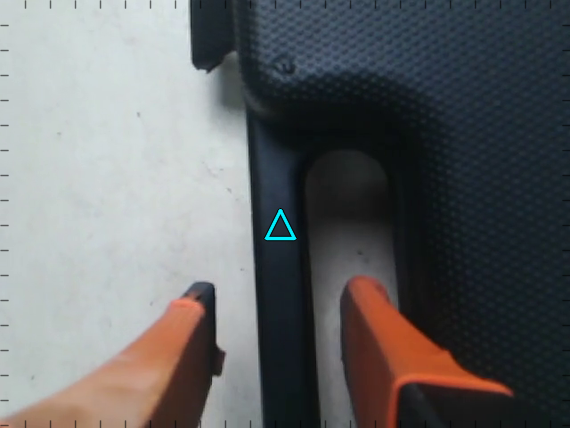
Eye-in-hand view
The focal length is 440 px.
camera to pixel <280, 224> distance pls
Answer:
0.104 metres
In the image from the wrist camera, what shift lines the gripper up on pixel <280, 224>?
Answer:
Left 0.000 metres / up 0.029 metres
